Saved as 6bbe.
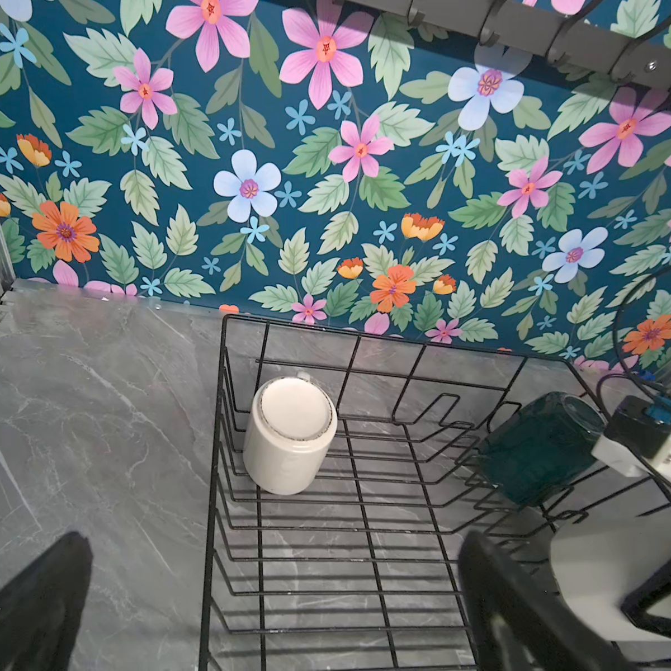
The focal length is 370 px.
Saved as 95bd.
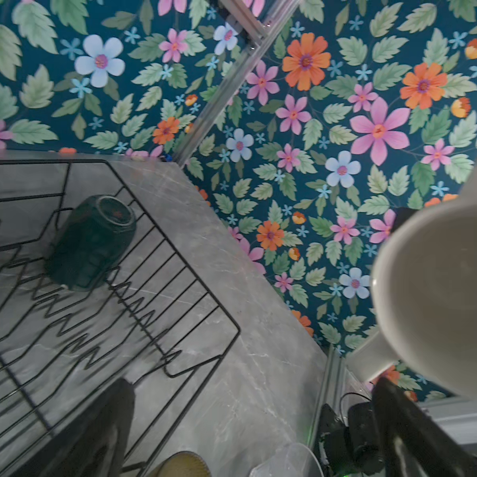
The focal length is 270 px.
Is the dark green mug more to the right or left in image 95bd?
left
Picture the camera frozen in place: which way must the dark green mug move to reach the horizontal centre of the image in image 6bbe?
left
